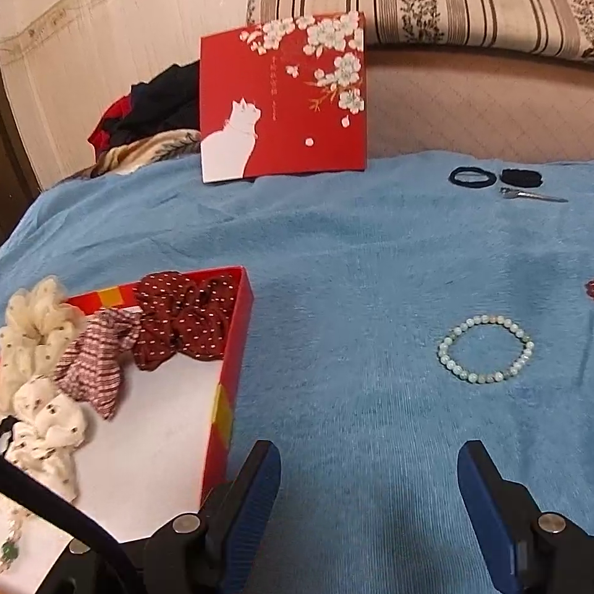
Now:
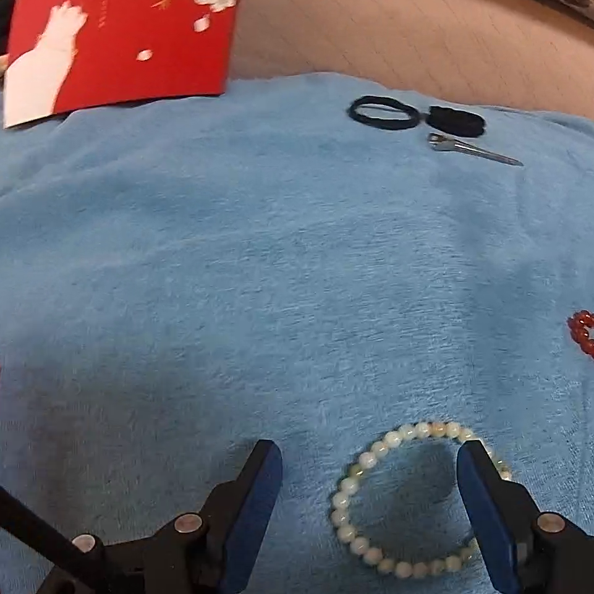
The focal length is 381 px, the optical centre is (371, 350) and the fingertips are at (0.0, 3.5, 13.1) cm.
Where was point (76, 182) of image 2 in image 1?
[289, 216]
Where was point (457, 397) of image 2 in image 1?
[505, 310]
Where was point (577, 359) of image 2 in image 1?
[588, 303]
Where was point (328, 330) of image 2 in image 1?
[437, 280]
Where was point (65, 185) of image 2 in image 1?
[280, 216]
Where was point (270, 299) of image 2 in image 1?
[409, 269]
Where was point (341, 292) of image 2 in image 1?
[444, 265]
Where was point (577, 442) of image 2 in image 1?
[583, 340]
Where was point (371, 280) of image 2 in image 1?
[460, 259]
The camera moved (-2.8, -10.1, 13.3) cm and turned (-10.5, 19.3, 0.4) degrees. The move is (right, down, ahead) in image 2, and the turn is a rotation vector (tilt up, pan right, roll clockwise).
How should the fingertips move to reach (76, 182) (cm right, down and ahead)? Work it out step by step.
Match in image 1: (289, 216)
Lens distortion: too large to triangulate
Estimated depth ~ 15.3 cm
Right of the camera ~ -16.9 cm
Down from the camera ~ -9.7 cm
Offset = (right, down, depth) - fingertips = (-16.9, -9.7, 15.3) - (0.0, 3.5, 13.1) = (-16.9, -13.2, 2.2) cm
Is that point where the fingertips would close? no
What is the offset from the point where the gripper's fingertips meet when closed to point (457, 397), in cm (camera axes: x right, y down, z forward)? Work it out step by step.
Match in image 1: (505, 310)
Lens distortion: small
With the camera's turn undone = (505, 310) rotated by (10.5, -19.3, -0.4) degrees = (373, 241)
Shift in y = 241 - 397 = -156 px
Pixels from centre = 241 - 350 = -109 px
Depth = (focal length * move down - pixels from centre * move ahead) / shift = (381 * (-10.1) - (-109) * 13.3) / (-156) = (-3848.1 - (-1449.7)) / (-156) = -2398.4 / (-156) = 15.4 cm
Right of the camera = (x - centre x) * depth / focal length = (457 - 371) * 15.4 / 381 = 3.5 cm
Down from the camera = (y - centre y) * depth / focal length = (397 - 350) * 15.4 / 381 = 1.9 cm
Offset = (right, down, depth) - fingertips = (3.5, 1.9, 15.4) - (0.0, 3.5, 13.1) = (3.5, -1.6, 2.3) cm
Is that point where the fingertips would close? no
